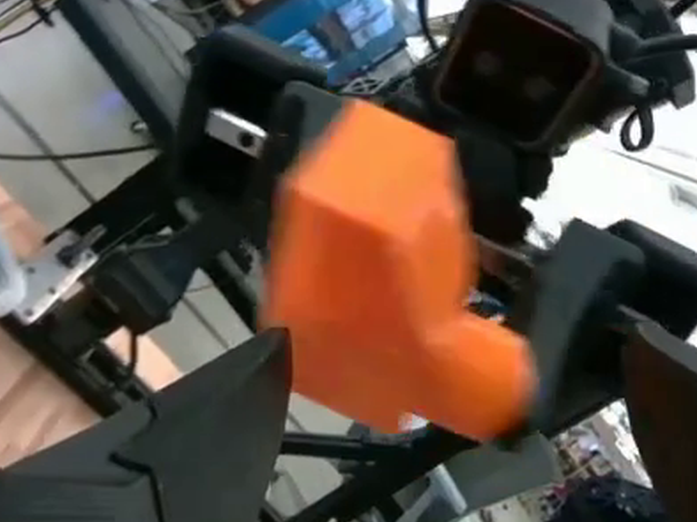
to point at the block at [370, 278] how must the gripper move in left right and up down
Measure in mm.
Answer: 16 millimetres to the left and 16 millimetres up
